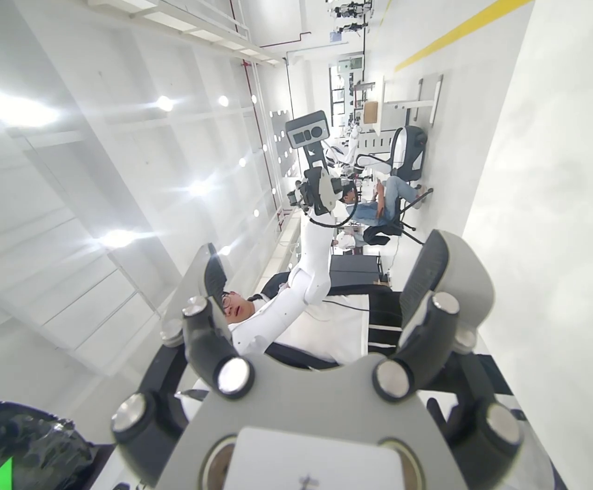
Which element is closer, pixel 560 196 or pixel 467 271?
pixel 467 271

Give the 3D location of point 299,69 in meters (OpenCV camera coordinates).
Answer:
(0.106, -5.000, 5.554)

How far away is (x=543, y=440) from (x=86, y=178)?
4175 mm

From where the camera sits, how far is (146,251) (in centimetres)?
362.8

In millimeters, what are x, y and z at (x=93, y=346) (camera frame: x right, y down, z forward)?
(-2619, 1306, 3100)

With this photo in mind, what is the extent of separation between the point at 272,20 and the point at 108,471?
7768 millimetres

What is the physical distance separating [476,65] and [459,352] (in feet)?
7.450

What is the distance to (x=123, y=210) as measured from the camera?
331.8 centimetres

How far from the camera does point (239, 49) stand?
4.910m

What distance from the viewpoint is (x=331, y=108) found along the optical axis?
5.636 meters

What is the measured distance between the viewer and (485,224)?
36.1cm

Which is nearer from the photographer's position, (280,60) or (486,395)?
(486,395)

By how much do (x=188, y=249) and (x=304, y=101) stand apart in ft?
17.293

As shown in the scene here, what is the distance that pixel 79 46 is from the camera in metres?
2.644

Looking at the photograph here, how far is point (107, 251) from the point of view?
316.8cm

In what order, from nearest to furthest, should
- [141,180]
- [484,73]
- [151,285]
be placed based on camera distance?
[484,73] < [141,180] < [151,285]

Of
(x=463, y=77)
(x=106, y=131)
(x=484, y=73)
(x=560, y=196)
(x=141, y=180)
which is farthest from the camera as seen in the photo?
(x=141, y=180)

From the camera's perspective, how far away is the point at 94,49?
2.761 meters

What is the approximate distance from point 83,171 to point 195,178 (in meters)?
1.468

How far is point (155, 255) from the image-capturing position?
3.722m

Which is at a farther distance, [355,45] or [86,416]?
[355,45]

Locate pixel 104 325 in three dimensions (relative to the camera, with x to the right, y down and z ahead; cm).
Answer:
(-258.1, 106.8, 319.4)

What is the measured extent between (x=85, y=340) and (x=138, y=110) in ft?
10.742
